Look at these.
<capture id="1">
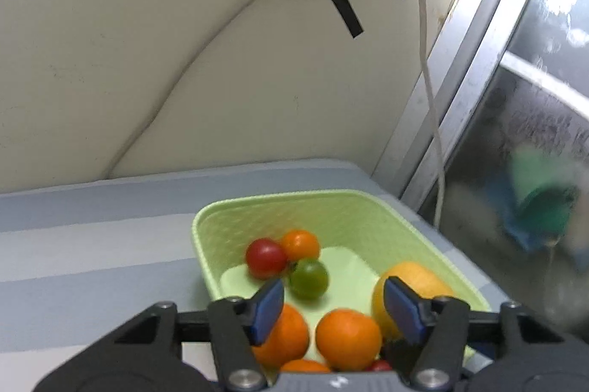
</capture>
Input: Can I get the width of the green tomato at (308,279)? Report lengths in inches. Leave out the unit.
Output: 1.2
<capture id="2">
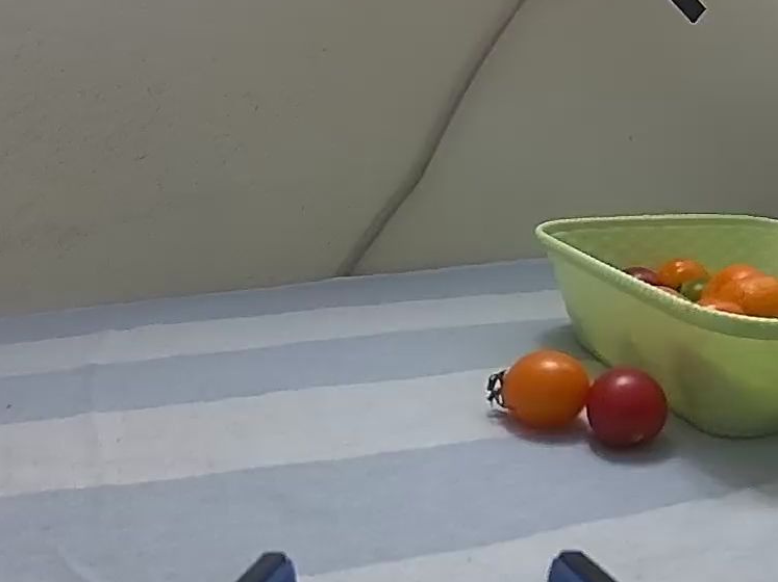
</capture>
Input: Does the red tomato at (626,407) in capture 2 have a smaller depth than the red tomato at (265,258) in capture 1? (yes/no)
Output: No.
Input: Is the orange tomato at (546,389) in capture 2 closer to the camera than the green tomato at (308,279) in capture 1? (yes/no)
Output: No.
